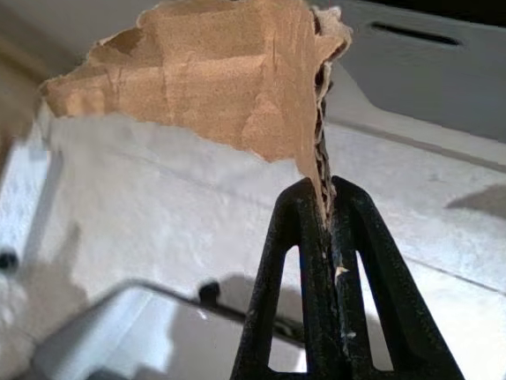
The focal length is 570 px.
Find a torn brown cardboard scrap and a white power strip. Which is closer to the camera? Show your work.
Torn brown cardboard scrap: at (215, 70), depth ≈ 12.5 cm
White power strip: at (23, 195), depth ≈ 98.3 cm
Depths: 12.5 < 98.3
Closer: torn brown cardboard scrap
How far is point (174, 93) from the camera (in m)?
0.128
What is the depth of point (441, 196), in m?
0.743
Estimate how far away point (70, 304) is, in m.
0.919
